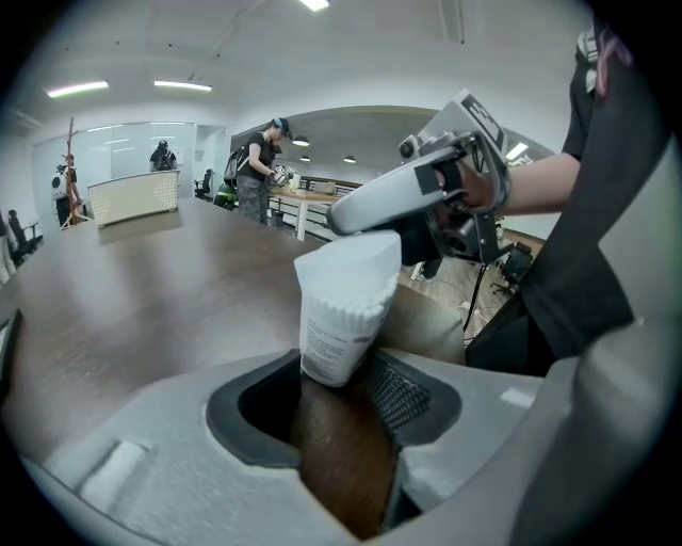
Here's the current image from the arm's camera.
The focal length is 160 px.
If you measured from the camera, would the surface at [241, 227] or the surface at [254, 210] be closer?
The surface at [241, 227].
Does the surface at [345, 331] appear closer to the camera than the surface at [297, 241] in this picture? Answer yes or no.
Yes.
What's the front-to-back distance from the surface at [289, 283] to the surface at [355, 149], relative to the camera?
389.7 cm.
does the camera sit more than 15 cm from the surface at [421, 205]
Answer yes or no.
No.
